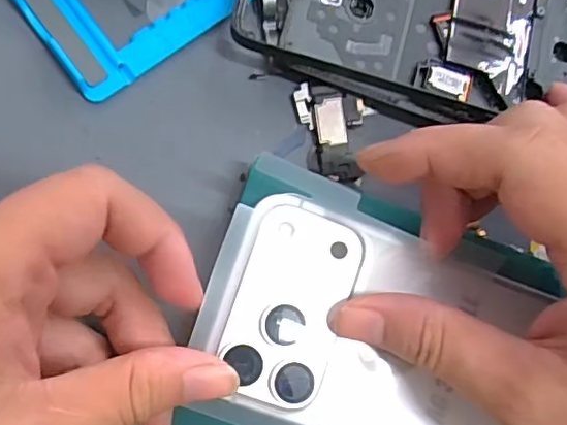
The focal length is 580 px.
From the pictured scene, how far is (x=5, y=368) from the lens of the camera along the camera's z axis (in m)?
0.144

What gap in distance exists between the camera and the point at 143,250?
0.178 m

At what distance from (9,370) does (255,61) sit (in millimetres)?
154

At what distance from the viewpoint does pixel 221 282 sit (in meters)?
0.196

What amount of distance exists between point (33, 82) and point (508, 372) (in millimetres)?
197

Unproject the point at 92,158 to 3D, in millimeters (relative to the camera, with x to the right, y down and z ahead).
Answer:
(-74, -20, 227)

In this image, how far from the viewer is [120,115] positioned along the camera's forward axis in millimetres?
232

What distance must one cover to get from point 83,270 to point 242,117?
0.096 meters

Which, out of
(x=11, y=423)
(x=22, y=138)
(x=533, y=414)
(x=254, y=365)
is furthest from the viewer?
(x=22, y=138)

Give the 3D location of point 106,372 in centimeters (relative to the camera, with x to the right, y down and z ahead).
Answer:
(-5.4, 4.9, 16.6)

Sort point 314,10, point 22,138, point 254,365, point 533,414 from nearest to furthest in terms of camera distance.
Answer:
point 533,414
point 254,365
point 22,138
point 314,10

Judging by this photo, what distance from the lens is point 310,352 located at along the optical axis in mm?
198

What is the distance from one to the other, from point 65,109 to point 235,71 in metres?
0.069

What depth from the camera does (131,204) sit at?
6.76 inches

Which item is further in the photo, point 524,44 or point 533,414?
point 524,44

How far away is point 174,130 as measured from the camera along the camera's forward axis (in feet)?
0.779

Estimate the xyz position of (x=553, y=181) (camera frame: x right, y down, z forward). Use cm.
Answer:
(7.2, -0.7, 16.1)

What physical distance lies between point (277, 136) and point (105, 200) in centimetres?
9.6

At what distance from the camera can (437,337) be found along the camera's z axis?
0.602 feet

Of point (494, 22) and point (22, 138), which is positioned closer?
point (22, 138)

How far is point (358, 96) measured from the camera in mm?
243
